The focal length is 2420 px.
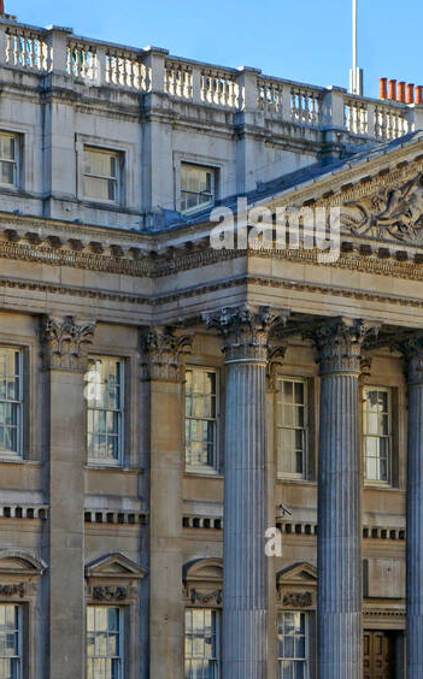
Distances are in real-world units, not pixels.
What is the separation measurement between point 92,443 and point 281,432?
4.92 metres

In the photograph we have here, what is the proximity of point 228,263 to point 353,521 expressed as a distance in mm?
6525

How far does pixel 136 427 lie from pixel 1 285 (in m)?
5.02

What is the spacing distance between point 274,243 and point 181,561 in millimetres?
7868

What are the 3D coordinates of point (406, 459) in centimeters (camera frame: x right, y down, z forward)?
(460, 282, 5710)

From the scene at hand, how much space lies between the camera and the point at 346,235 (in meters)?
53.2

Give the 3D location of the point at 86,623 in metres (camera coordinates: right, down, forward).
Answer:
(-2.72, 6.17, 53.02)

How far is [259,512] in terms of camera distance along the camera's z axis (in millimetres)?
51928

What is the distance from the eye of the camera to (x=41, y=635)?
52.2m

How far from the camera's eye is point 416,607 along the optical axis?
55388 millimetres

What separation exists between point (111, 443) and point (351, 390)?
17.9ft

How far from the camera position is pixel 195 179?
55.9 meters

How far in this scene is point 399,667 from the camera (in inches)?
2281

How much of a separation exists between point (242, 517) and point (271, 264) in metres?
5.45

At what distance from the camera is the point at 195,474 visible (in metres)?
55.2

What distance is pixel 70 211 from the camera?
52.9 metres

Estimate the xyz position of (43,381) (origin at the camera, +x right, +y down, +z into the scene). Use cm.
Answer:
(-362, 90, 5264)

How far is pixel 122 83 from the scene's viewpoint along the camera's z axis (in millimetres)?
54833
